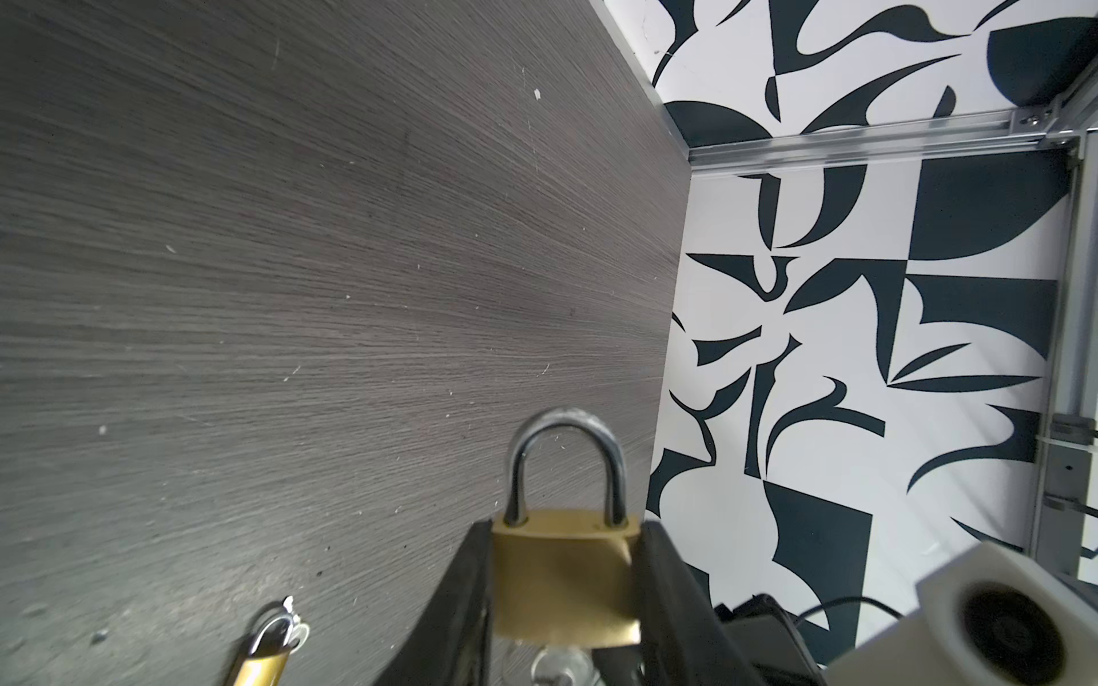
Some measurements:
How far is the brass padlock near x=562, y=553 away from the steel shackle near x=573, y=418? 2.6 centimetres
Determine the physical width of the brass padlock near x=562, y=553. 3.2 centimetres
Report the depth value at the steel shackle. 8.6 centimetres
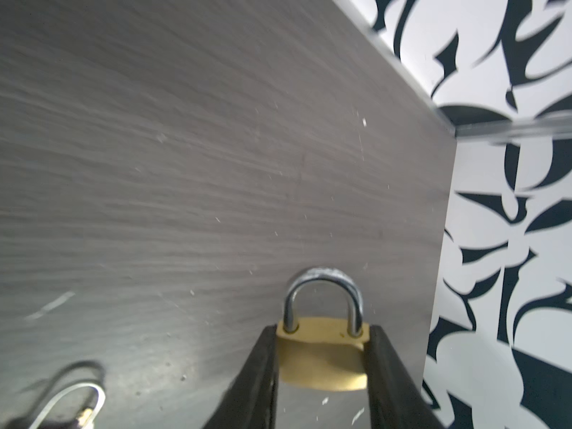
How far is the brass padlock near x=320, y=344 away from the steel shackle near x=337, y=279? 2.3 centimetres
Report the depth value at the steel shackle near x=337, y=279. 8.7 centimetres
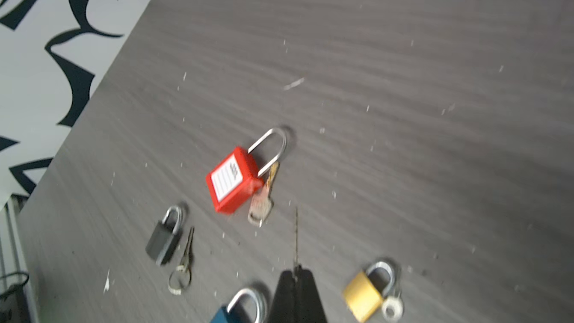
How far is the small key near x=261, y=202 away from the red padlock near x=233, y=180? 3.1 centimetres
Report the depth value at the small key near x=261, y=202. 25.4 centimetres
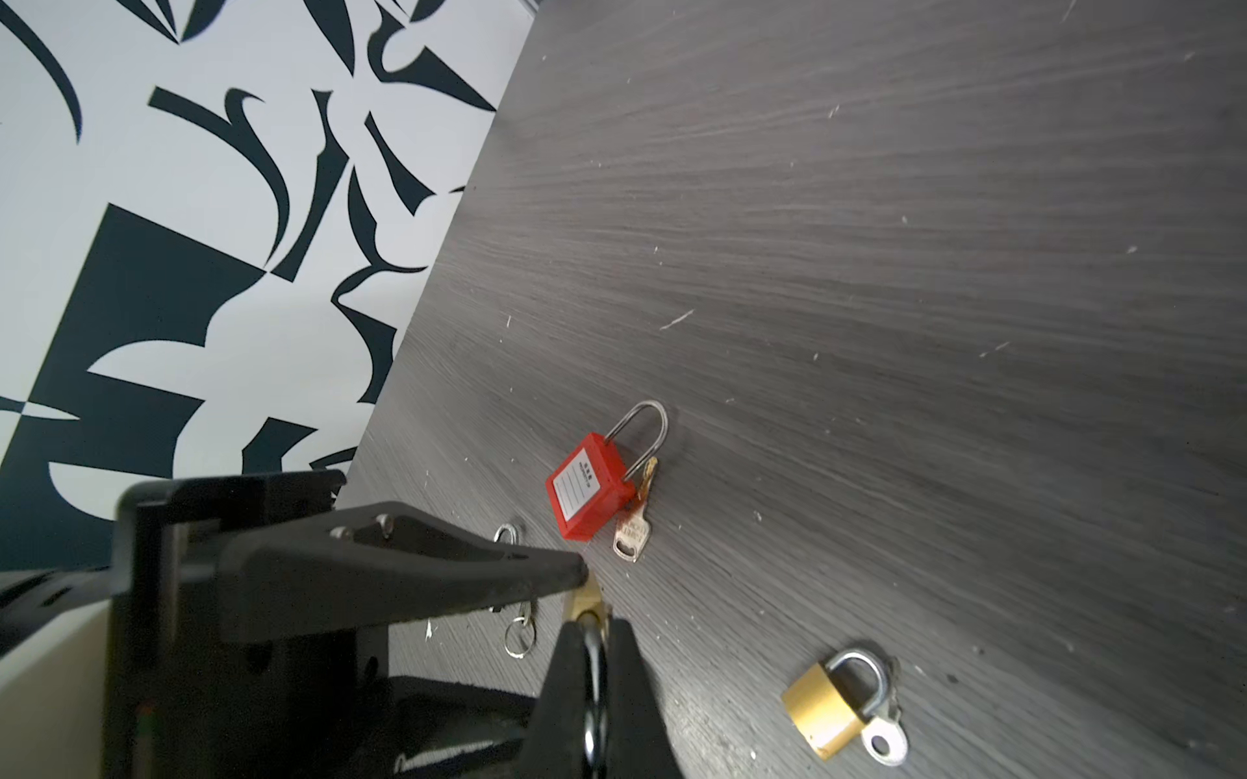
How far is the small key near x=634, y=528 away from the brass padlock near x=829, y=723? 11.1 centimetres
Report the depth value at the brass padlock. 14.7 centimetres
